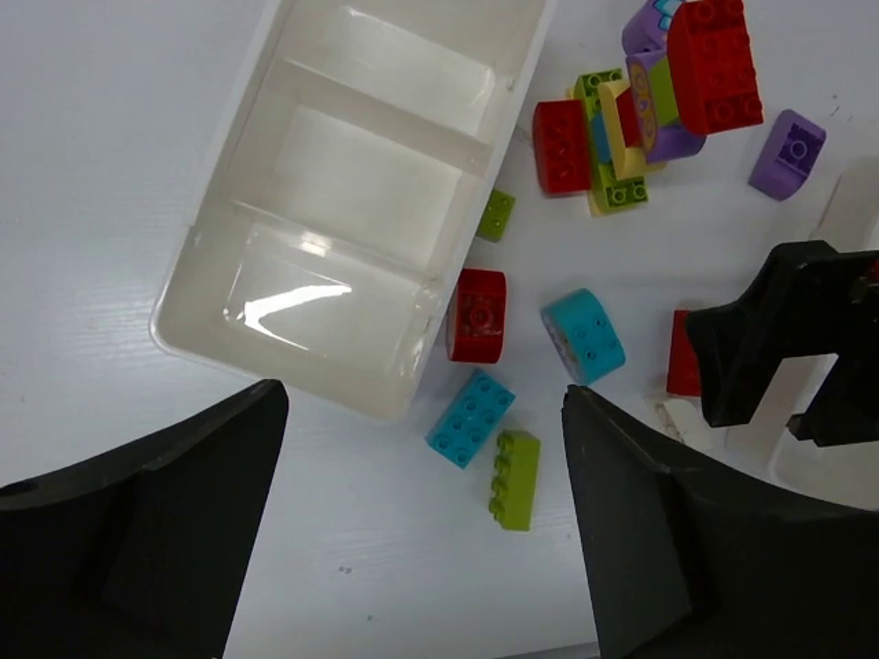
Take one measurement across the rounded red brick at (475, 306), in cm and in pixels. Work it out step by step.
Real size ~ 6.2 cm
Edges: (473, 362), (478, 269)
Size in pixels = sqrt((478 - 473)**2 + (362 - 269)**2) = 93 px
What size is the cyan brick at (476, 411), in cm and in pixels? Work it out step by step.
Real size ~ 6.2 cm
Edges: (444, 456), (497, 382)
Size in pixels = sqrt((497 - 444)**2 + (456 - 382)**2) = 91 px
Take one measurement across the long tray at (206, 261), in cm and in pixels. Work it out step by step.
Real size ~ 14.4 cm
Edges: (232, 125), (480, 219)
Size in pixels = sqrt((480 - 232)**2 + (219 - 125)**2) = 265 px
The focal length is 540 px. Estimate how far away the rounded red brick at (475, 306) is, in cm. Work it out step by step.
Distance from the camera = focal length * real size / size in pixels = 540 * 6.2 / 93 = 36.0 cm
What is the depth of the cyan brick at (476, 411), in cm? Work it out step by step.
Distance from the camera = focal length * real size / size in pixels = 540 * 6.2 / 91 = 36.8 cm
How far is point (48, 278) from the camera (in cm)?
35.0
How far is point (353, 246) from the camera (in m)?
0.375
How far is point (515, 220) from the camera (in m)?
0.393
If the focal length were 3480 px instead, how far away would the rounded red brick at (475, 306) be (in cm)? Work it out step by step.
Distance from the camera = focal length * real size / size in pixels = 3480 * 6.2 / 93 = 232.0 cm
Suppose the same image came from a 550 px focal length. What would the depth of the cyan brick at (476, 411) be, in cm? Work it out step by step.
Distance from the camera = focal length * real size / size in pixels = 550 * 6.2 / 91 = 37.5 cm
